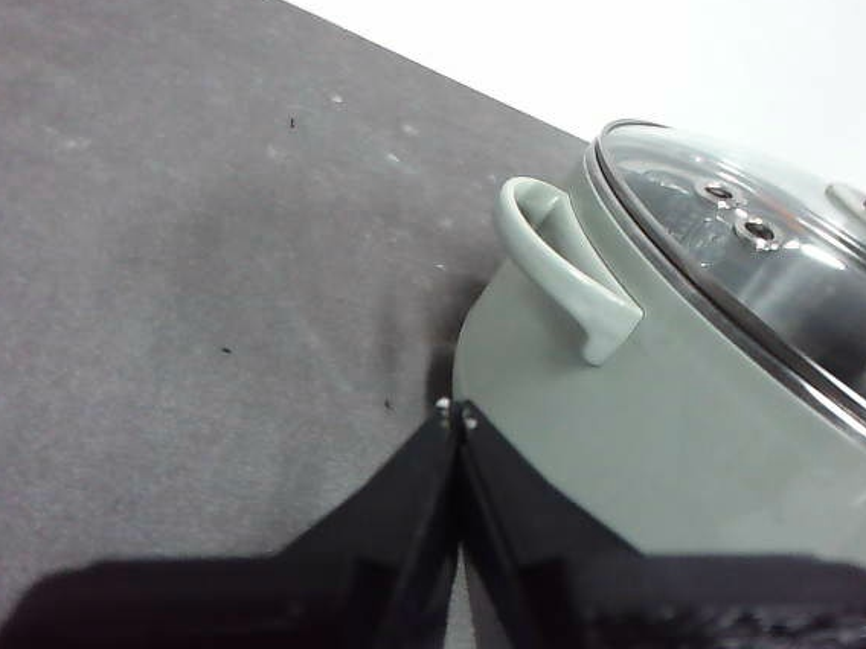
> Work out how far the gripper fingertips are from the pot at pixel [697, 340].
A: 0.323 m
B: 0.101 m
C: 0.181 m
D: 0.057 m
B: 0.101 m
